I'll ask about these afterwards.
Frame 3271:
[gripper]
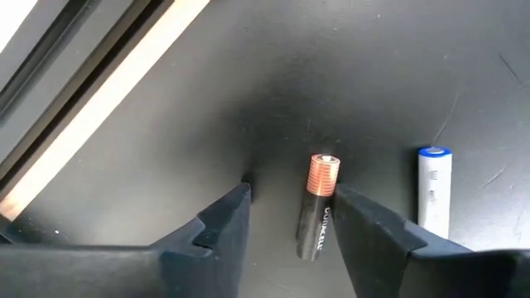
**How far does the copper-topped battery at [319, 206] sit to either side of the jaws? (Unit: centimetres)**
right: 0.9

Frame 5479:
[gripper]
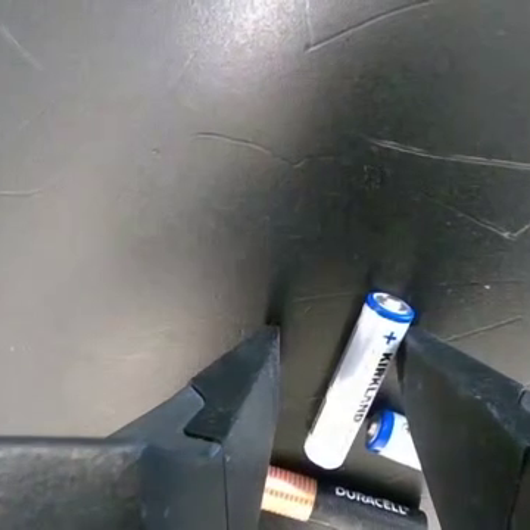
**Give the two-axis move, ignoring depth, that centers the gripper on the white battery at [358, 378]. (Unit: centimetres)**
right: 0.4, down: 0.3

